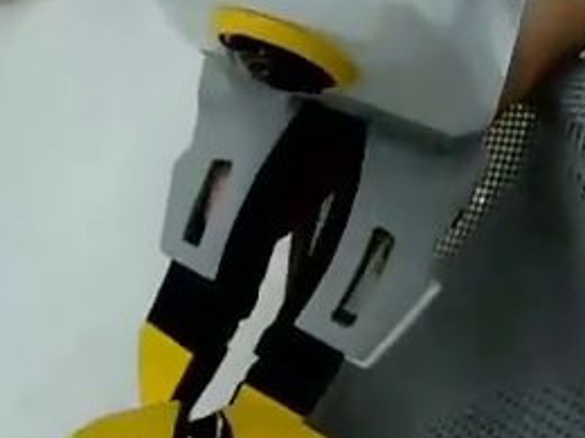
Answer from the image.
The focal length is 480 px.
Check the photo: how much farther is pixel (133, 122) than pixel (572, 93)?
Around 0.172 metres deeper.
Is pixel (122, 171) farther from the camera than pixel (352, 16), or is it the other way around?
Pixel (122, 171) is the farther one.
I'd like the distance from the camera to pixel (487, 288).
Estimated at 0.199 metres.
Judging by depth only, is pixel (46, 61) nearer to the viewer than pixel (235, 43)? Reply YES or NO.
NO
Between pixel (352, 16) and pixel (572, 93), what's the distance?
Close to 0.152 metres.
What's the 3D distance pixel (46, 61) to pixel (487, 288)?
Close to 0.419 metres.
